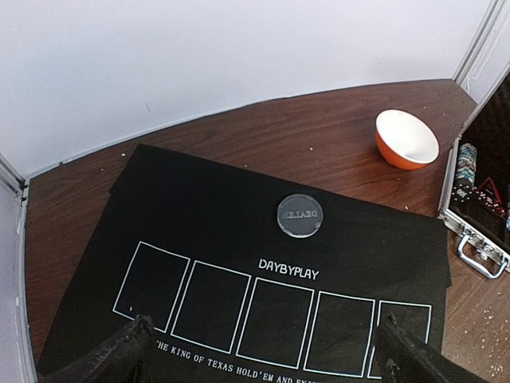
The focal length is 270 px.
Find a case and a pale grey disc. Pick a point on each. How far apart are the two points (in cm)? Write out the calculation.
Case: at (480, 227), depth ≈ 32.0 cm
Pale grey disc: at (300, 215), depth ≈ 34.6 cm
Difference in the image plane ≈ 29.1 cm
Depth difference = 34.6 − 32.0 = 2.6 cm
Straight-line distance = √(difference in the image plane² + depth difference²) = √(29.1² + 2.6²) = 29.2 cm
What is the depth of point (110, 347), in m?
0.07
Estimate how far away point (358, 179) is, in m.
0.40
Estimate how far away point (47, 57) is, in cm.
25.3
